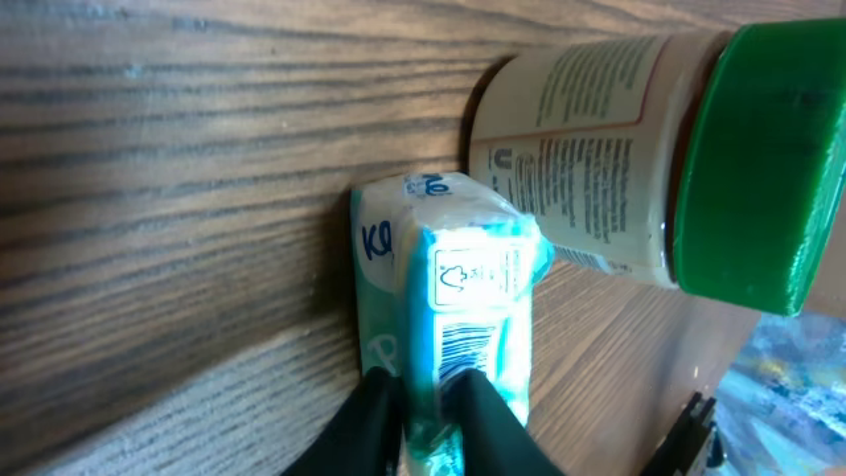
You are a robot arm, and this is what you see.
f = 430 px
> With the least rotation, the arm should get the green lid off the edge of the image. Should the camera yaw right or left?
left
> Were the photo reflected across its horizontal midline, where would the green lid end up, left or right?
right
